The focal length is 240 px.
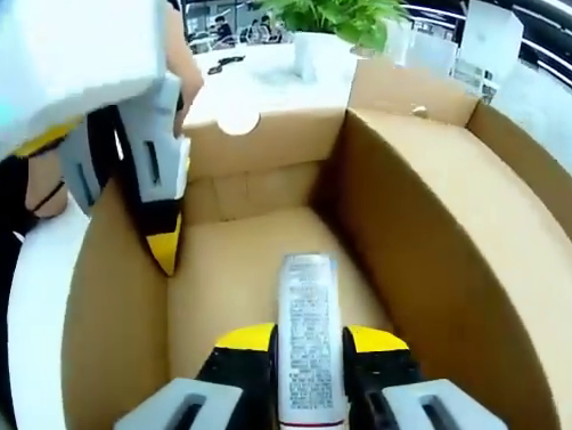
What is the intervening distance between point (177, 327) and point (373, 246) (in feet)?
0.471

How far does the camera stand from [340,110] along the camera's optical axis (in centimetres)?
15.6

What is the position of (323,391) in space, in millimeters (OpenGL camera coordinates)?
(14, -70, -76)

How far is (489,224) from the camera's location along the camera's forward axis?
80mm

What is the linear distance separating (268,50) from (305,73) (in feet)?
2.341

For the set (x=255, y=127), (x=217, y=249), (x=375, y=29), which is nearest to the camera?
(x=255, y=127)

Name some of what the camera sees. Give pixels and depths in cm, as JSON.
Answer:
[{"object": "open brown cardboard shoe box", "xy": [455, 249], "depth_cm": 8.4}, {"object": "white table", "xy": [261, 66], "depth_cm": 69.2}, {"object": "white squeeze tube", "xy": [307, 327], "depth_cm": 9.4}, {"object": "white pot", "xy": [317, 54], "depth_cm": 48.4}]

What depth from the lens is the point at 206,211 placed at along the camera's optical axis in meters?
0.189

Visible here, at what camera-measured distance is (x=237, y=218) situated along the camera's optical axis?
0.659 feet

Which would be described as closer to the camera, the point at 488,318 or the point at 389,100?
the point at 488,318

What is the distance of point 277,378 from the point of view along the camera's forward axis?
0.083 metres

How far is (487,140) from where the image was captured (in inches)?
6.55

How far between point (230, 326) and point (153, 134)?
120 mm

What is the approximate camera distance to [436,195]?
0.091 m

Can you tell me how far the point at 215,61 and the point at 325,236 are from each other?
3.246ft

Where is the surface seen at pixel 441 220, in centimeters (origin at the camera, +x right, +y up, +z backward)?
(6.8, -0.2, -9.0)

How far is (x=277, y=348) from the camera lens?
91 mm
